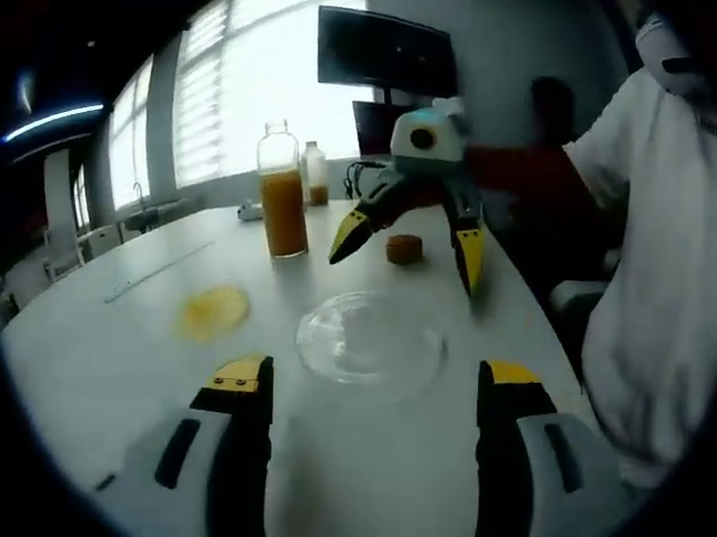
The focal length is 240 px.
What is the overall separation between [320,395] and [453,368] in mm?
89

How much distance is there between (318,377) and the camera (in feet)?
0.493

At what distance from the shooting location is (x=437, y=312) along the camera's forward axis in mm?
207

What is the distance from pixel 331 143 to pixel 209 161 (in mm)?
971

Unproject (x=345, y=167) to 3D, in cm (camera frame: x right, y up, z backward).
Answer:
(-7.1, 53.8, -121.2)

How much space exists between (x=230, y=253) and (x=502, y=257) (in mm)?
450

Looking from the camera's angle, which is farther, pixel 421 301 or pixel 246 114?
pixel 246 114

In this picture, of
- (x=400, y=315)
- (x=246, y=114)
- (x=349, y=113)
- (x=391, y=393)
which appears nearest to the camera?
(x=391, y=393)

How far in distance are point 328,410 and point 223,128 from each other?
1.804 metres

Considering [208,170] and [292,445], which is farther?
[208,170]

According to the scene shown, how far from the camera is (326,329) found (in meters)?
0.199

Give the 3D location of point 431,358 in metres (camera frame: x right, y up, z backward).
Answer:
(0.051, -0.064, -0.158)

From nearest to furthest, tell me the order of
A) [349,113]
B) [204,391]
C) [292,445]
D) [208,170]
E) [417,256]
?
[204,391] < [292,445] < [417,256] < [349,113] < [208,170]

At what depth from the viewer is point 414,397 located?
13.0cm

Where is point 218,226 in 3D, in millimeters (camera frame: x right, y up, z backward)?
(-405, 115, -609)

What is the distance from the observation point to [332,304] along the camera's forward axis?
23.3 cm

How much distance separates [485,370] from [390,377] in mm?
66

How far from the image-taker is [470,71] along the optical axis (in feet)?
2.422

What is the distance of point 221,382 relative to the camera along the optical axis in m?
0.074

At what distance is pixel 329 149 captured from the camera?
3.917 feet

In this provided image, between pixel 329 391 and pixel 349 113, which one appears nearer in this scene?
pixel 329 391

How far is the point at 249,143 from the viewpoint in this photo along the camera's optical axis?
1.282m

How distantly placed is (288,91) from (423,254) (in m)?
1.365
